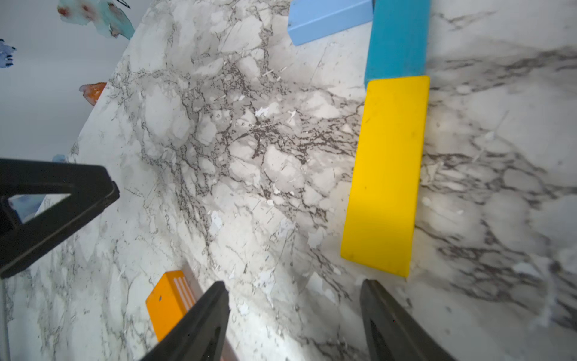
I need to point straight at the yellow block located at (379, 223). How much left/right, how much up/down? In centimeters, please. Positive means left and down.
[-4.0, -2.9]
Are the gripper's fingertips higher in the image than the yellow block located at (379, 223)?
no
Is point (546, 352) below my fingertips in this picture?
yes
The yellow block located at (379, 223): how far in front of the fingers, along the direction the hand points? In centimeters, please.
1.2
